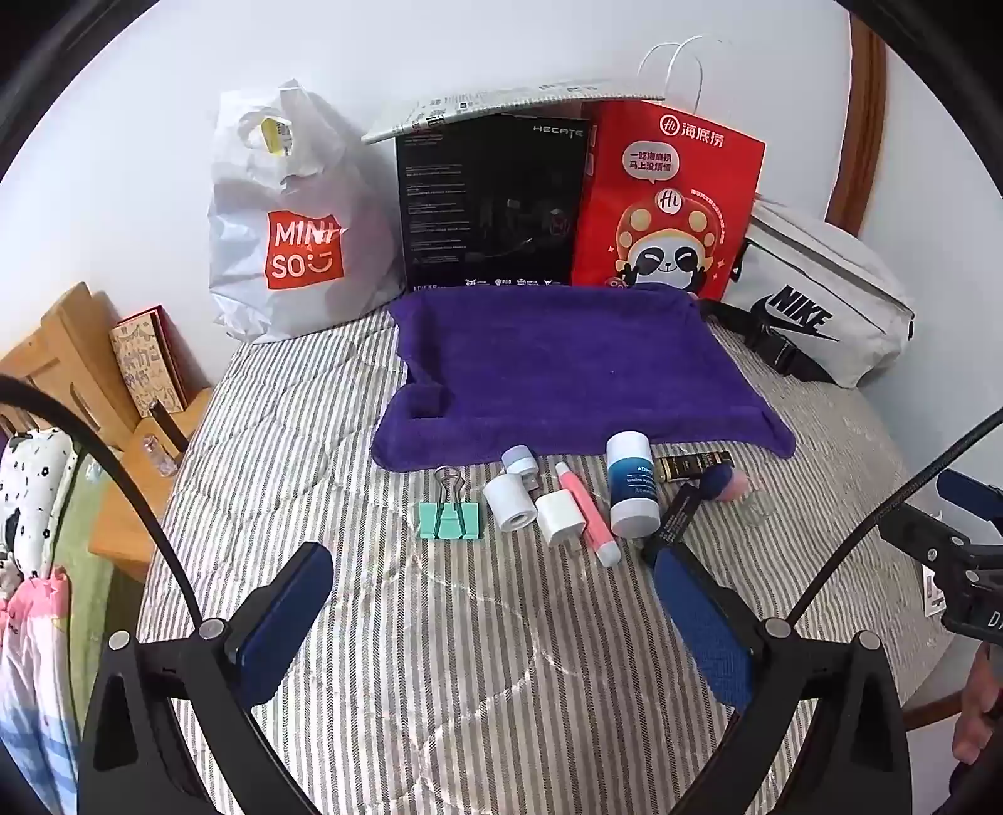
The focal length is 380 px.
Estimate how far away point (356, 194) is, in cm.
30.7
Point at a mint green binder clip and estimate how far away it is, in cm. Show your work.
Location: (451, 519)
Opposite edges: (420, 503), (476, 503)
Apparent size = 476 − 420 = 56 px
True size ≈ 4.1 cm
Distance = focal length × true size ÷ apparent size = 380 × 4.1 ÷ 56 = 27.8 cm
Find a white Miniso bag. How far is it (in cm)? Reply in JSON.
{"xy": [304, 256], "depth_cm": 32.2}
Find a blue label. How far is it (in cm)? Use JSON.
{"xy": [632, 476], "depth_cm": 25.8}
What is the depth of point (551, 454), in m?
0.309
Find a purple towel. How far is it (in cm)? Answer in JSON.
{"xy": [551, 369], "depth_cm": 37.3}
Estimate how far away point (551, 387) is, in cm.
35.6
